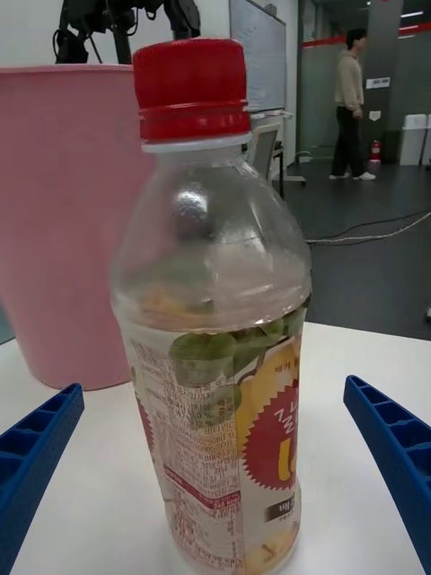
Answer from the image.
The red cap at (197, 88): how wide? 0.029 m
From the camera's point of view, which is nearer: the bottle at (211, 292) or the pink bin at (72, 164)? the bottle
